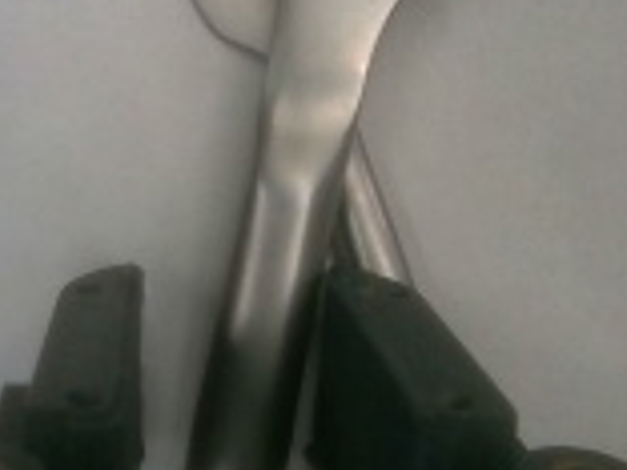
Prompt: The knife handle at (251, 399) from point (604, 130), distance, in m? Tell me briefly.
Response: The segment joining the knife handle at (251, 399) and point (604, 130) has a length of 0.056 metres.

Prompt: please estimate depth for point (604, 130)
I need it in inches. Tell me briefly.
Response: Looking through the camera, point (604, 130) is about 4.6 inches away.

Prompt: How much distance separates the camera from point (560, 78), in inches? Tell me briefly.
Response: Point (560, 78) has a depth from the camera of 4.6 inches.

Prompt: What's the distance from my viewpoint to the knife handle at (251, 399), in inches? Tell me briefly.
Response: From the viewpoint of this photo, the knife handle at (251, 399) is 4.0 inches away.

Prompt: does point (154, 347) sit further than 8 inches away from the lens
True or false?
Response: false

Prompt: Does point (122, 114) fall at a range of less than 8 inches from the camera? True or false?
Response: true

